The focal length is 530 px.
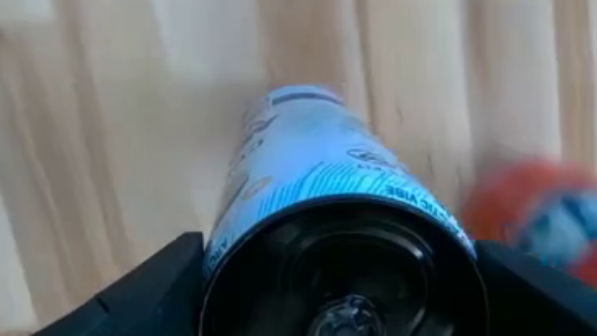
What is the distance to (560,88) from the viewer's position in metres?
0.247

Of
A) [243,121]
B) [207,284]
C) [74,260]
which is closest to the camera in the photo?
[207,284]

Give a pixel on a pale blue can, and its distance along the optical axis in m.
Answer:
(333, 274), 0.094 m

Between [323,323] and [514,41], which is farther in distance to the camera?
[514,41]

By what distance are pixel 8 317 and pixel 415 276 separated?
0.240 m

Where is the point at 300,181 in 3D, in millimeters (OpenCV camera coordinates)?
(0, 3, 98)

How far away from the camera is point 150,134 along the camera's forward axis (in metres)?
0.244

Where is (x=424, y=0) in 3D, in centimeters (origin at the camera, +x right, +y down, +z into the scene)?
(5.7, -7.5, 23.6)

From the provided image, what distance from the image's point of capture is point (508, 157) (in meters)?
0.253

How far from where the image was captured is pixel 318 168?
10.2cm

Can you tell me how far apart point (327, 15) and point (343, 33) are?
0.035ft

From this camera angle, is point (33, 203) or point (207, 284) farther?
point (33, 203)

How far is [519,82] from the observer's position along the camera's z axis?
245 millimetres

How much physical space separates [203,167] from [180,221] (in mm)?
29

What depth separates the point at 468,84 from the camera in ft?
0.803

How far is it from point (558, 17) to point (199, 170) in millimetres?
180

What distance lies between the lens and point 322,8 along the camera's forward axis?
0.235 meters

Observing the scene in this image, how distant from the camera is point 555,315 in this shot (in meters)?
0.078
